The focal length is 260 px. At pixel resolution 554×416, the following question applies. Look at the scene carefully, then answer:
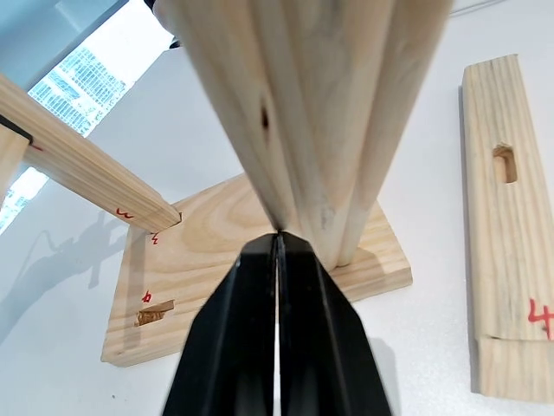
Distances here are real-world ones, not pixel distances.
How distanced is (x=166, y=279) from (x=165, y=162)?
0.680ft

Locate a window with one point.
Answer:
(77, 70)

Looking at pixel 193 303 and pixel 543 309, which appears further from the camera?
pixel 193 303

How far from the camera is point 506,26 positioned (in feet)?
0.820

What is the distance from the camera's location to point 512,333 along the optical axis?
0.398ft

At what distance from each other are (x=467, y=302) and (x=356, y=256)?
6.7cm

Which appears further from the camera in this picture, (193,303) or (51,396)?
(51,396)

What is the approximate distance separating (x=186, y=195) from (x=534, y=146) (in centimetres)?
30.8

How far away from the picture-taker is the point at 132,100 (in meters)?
0.547

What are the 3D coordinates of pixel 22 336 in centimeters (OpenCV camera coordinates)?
(-29.7, 13.3, 30.2)

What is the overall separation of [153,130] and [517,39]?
471 millimetres

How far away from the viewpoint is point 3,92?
0.488 feet

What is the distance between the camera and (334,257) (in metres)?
0.152

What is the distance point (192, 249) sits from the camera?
230 mm

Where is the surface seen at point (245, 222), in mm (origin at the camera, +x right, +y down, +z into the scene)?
(-27, -1, 223)

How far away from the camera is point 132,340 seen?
0.678ft

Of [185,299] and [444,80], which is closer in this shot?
[185,299]

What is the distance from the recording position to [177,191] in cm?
32.4
